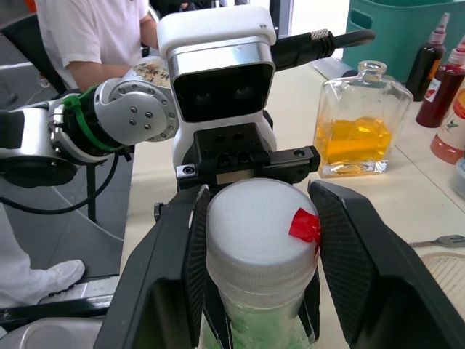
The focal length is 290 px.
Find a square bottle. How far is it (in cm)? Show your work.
Location: (360, 126)
Edge pixels: (354, 175), (372, 60)
Apparent span = √((372 - 354)² + (175 - 60)²) = 116 px
Actual span ≈ 14.4 cm
Depth = focal length × actual span / apparent span = 290 × 14.4 / 116 = 36.0 cm
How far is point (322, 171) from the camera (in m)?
0.380
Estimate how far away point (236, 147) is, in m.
0.137
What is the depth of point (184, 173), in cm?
13.1
